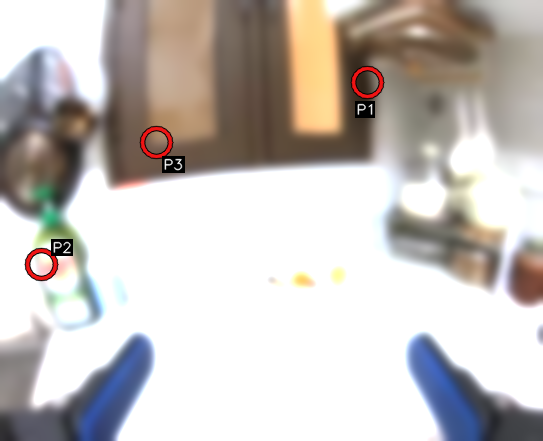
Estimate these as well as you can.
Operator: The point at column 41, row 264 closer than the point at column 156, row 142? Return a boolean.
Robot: True
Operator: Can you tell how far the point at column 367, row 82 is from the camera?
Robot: The depth is 34.2 inches.
